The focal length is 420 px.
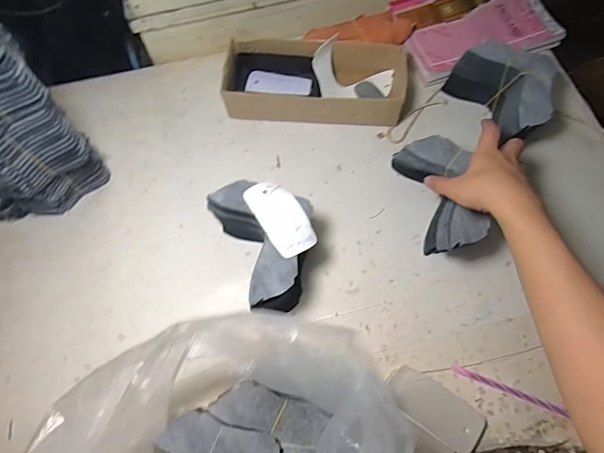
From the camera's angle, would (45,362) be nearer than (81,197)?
Yes

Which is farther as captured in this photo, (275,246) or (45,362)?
(45,362)

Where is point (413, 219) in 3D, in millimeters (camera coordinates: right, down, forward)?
(163, -11, 611)

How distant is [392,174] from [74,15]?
1.548 m

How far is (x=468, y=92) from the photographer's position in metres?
0.682

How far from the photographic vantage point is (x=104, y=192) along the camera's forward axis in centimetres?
63.3

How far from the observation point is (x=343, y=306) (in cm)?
56.2

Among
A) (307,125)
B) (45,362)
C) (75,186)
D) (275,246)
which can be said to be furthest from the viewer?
(307,125)

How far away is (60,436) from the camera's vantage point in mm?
322

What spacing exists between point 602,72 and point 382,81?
1.041m

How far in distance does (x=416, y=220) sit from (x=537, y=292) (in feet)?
0.763

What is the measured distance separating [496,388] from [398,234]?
0.759 feet

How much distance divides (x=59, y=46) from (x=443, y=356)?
1724 millimetres

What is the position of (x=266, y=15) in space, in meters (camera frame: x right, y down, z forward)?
(-0.060, -0.358, 0.705)

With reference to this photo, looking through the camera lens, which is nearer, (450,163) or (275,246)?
(275,246)

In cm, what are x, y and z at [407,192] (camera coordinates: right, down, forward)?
(16.0, -5.1, 63.0)

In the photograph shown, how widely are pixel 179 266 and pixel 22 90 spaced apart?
279 mm

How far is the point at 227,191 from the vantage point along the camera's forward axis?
0.517 m

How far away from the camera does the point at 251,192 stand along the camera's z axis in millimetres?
519

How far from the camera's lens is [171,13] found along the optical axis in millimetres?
650

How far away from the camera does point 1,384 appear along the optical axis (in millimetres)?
533

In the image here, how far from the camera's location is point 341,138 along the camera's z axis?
0.664 metres

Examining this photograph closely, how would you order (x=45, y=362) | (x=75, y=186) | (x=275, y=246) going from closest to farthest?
1. (x=275, y=246)
2. (x=45, y=362)
3. (x=75, y=186)
